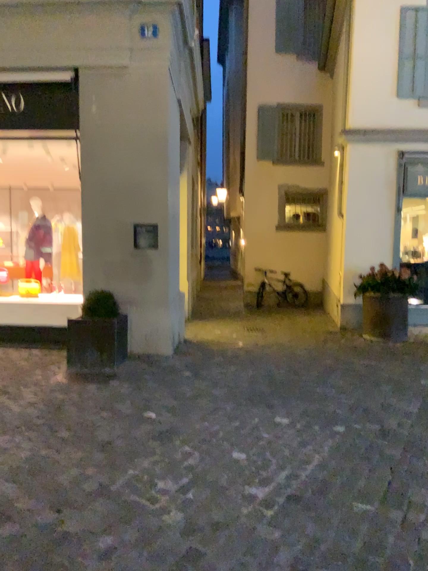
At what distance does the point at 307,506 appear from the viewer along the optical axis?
89.1 inches

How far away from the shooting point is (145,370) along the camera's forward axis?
15.6 feet

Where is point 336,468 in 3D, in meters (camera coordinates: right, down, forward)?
(0.70, 1.07, 2.68)

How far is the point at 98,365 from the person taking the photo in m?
4.77

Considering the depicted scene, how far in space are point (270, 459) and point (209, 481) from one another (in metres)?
0.45

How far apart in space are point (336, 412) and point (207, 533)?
1.91 metres

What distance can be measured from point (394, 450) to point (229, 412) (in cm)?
119

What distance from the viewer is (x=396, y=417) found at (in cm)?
359

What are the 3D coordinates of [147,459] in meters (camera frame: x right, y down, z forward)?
(-0.38, 1.04, 2.74)

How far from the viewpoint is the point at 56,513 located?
220 centimetres

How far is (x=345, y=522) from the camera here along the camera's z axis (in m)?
2.15

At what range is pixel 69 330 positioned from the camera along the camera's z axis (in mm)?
4984

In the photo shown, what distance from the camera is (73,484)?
2.46 metres

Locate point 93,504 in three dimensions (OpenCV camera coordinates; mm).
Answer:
(-570, 1073, 2266)

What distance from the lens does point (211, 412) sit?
3590 millimetres

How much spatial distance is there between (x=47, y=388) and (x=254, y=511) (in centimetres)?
248
